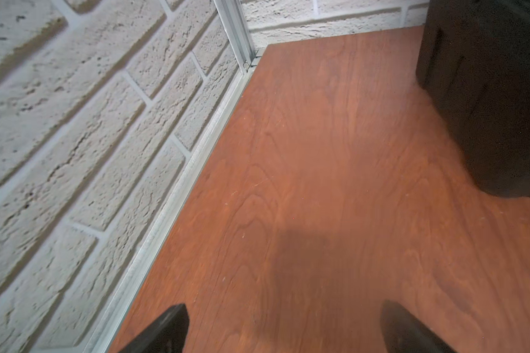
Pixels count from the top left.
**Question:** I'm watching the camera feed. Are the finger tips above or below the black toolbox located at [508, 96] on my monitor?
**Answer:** below

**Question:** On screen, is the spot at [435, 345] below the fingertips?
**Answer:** yes

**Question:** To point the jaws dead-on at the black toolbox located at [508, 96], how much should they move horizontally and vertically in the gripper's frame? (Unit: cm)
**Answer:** right 15 centimeters and up 8 centimeters

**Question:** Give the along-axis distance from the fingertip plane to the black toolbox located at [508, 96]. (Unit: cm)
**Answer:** 9 centimeters

